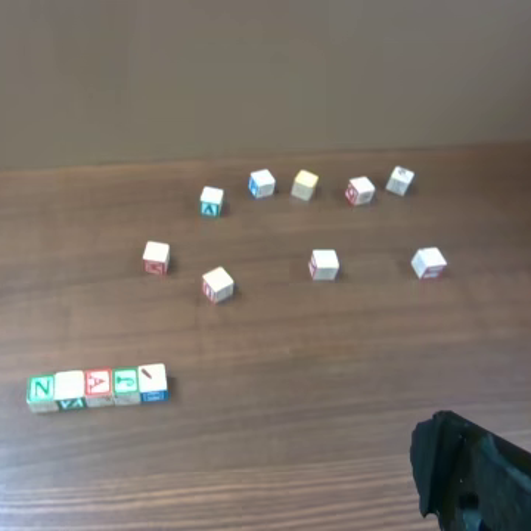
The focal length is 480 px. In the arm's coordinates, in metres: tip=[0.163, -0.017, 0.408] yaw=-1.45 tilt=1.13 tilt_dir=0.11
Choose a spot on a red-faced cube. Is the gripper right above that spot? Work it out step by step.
Red-faced cube: pixel (98, 391)
Where the gripper would land: below the image
Error right in the image: about -0.096 m
Error up in the image: about 0.182 m
Image right, in the arm's axes = (cos(yaw), sin(yaw)) = (cos(-1.45), sin(-1.45)) = (0.121, -0.993)
Image up, in the arm's axes = (-sin(yaw), cos(yaw)) = (0.993, 0.121)
Move = error right * image right + error up * image up = -0.096 * (0.121, -0.993) + 0.182 * (0.993, 0.121) = (0.169, 0.117) m
Target = tip + move = (0.163, -0.017) + (0.169, 0.117) = (0.332, 0.100) m
Length of the move = sqrt(0.169^2 + 0.117^2) = 0.206 m
Lined up (within 0.02 m)? 0.206 >= 0.02, so no
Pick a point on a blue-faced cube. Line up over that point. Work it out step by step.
Blue-faced cube: pixel (154, 378)
Where the gripper would land: below the image
Error right in the image: about -0.036 m
Error up in the image: about 0.199 m
Image right, in the arm's axes = (cos(yaw), sin(yaw)) = (cos(-1.45), sin(-1.45)) = (0.121, -0.993)
Image up, in the arm's axes = (-sin(yaw), cos(yaw)) = (0.993, 0.121)
Move = error right * image right + error up * image up = -0.036 * (0.121, -0.993) + 0.199 * (0.993, 0.121) = (0.193, 0.060) m
Target = tip + move = (0.163, -0.017) + (0.193, 0.060) = (0.356, 0.043) m
Length of the move = sqrt(0.193^2 + 0.060^2) = 0.202 m
Lined up before moving (within 0.02 m)? 0.202 >= 0.02, so no
